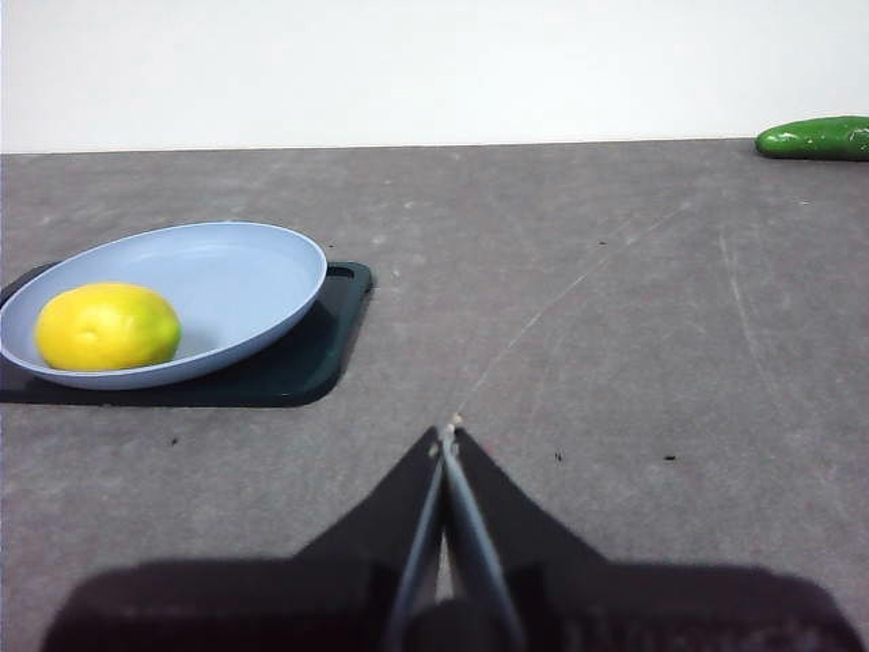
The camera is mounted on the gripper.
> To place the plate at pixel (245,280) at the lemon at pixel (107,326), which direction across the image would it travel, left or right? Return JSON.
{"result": "left"}
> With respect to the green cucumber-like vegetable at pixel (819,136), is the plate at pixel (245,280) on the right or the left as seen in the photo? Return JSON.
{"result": "left"}
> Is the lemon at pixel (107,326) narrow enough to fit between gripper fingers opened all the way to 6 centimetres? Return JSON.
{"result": true}
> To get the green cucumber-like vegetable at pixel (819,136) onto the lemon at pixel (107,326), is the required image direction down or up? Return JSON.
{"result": "down"}
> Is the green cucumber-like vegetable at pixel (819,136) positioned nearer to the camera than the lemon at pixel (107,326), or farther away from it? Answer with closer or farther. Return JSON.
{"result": "farther"}
